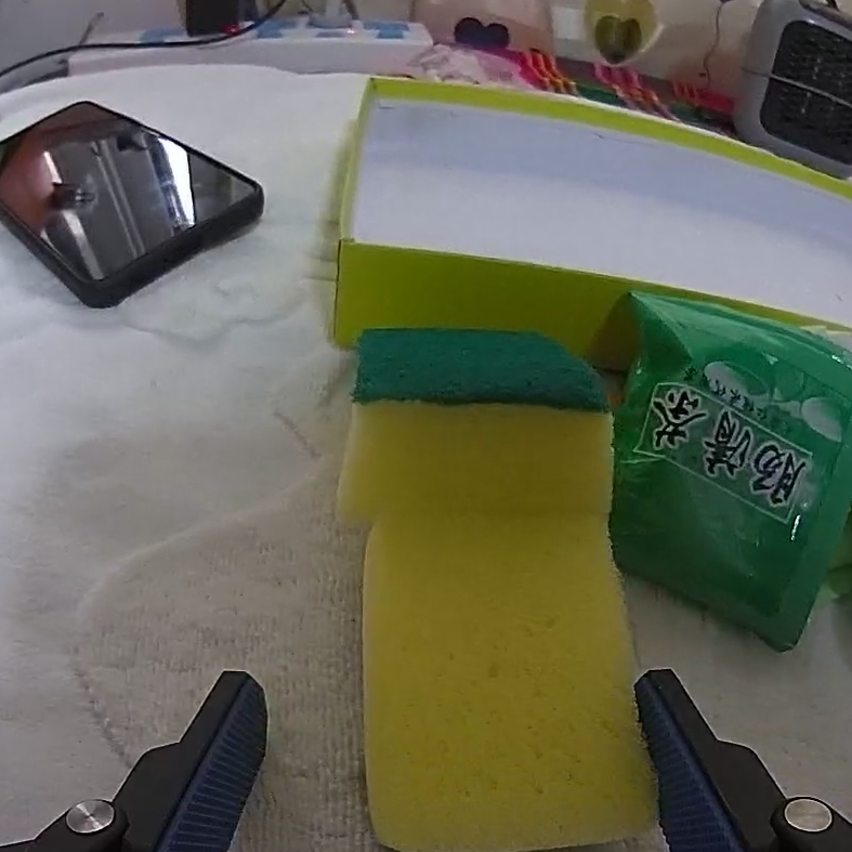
Question: Estimate how far from the lens the green-rimmed box seen at x=490, y=209 is. Tell me briefly.
Answer: About 24.0 centimetres.

Question: The green-topped sponge seen at x=479, y=463 less wide than 8 centimetres?
Answer: Yep

Question: Which one is less deep in the scene, the green packet seen at x=744, y=424 or the green-topped sponge seen at x=479, y=463? Tell me briefly.
Answer: The green-topped sponge is closer to the camera.

